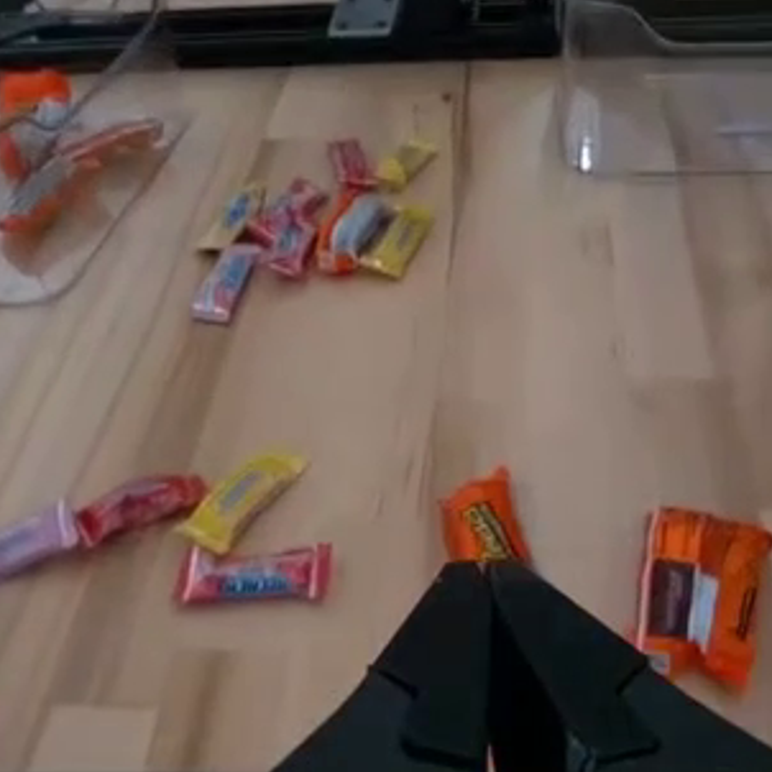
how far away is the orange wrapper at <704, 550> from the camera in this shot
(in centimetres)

The depth is 31.0 centimetres.

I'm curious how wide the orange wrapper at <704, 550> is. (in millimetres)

About 43 millimetres across.

